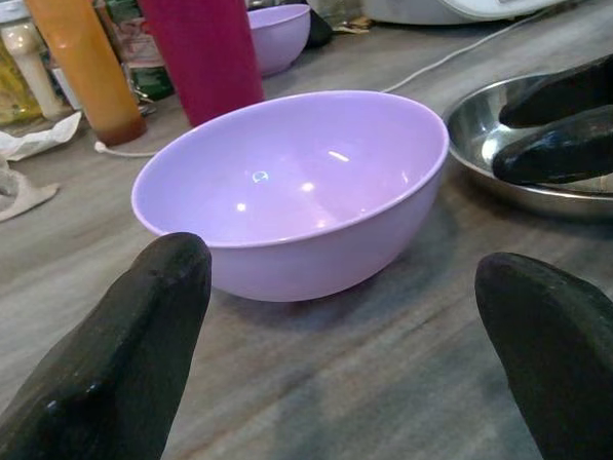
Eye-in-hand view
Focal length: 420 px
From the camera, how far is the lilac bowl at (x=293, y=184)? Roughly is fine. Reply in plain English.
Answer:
The depth of the lilac bowl at (x=293, y=184) is 26cm.
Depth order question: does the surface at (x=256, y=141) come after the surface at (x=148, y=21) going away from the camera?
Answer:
nope
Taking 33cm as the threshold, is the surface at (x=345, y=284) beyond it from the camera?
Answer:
nope
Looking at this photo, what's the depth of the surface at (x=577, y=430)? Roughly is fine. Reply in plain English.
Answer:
The surface at (x=577, y=430) appears at a camera distance of 7cm.
